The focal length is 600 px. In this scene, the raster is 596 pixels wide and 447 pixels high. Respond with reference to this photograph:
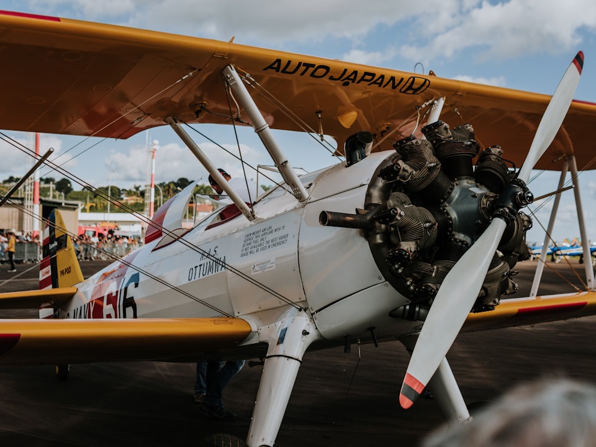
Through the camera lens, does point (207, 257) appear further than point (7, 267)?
No

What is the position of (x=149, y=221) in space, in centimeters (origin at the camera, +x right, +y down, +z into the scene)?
(-126, -2, 511)

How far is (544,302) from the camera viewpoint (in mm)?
6178

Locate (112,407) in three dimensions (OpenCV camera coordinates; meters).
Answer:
(-1.94, 1.92, 6.24)

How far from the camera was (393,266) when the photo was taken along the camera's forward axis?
12.3ft

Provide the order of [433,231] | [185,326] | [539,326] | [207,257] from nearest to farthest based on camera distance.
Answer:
[433,231] → [185,326] → [207,257] → [539,326]

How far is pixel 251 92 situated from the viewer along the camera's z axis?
5015mm

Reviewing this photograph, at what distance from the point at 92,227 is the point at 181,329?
6299 centimetres

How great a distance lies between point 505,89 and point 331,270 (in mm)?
2803

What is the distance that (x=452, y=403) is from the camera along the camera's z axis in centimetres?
490

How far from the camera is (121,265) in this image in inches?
272

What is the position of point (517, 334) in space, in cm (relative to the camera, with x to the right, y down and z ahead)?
(421, 214, 1157)

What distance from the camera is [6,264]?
98.2ft

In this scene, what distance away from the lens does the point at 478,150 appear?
420 centimetres

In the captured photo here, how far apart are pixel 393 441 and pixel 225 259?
213cm

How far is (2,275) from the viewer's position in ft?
70.6

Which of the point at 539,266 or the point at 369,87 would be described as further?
the point at 539,266

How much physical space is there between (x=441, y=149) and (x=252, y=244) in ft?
5.61

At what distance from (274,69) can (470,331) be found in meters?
3.56

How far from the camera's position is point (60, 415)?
5.91m

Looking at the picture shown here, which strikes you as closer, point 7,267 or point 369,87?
point 369,87

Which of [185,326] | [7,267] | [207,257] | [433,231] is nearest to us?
[433,231]

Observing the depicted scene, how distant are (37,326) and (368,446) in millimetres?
2812
